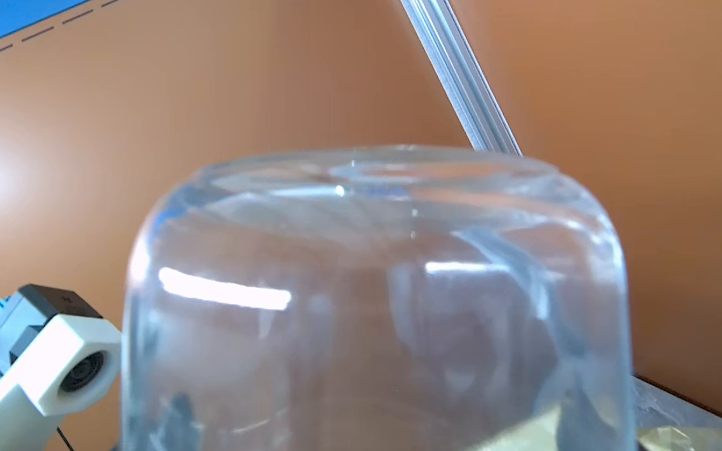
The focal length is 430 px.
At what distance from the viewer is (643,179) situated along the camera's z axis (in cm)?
44.4

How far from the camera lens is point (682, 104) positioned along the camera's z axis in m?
0.36

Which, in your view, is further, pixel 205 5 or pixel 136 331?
pixel 205 5

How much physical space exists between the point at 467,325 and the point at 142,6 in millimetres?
577

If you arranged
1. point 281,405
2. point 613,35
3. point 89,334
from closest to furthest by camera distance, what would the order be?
1. point 281,405
2. point 89,334
3. point 613,35

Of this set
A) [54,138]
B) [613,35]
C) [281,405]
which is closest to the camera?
[281,405]

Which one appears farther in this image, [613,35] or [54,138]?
[54,138]

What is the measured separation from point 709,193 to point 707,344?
202mm

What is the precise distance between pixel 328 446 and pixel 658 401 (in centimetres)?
66.1

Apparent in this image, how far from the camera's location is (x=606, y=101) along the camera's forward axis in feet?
1.41

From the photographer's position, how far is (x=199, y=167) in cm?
53.3

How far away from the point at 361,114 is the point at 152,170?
27.1cm

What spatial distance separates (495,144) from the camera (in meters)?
0.62

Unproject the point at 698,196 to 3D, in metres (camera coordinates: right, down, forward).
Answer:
(0.327, -0.027, 0.398)

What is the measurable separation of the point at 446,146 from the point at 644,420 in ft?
1.38

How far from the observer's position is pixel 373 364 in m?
0.07

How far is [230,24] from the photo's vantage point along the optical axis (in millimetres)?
531

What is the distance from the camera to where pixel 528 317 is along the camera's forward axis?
66 millimetres

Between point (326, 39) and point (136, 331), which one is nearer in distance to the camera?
point (136, 331)

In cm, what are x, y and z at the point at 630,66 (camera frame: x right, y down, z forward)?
(25.7, -14.1, 38.2)

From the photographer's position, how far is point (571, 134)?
1.643 feet

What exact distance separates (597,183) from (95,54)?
615mm

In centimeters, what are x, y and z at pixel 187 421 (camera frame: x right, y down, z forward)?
(-2.6, 2.7, 6.9)
